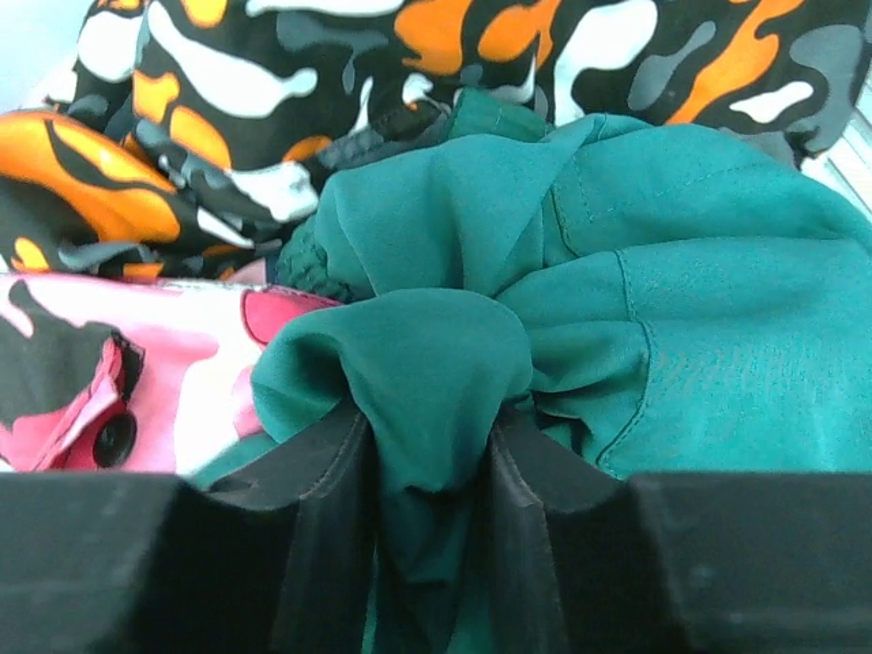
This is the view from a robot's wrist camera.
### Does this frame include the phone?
nope

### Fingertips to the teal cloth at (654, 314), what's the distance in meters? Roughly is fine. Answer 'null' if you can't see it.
about 0.06 metres

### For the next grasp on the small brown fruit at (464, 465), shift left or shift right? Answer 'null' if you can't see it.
null

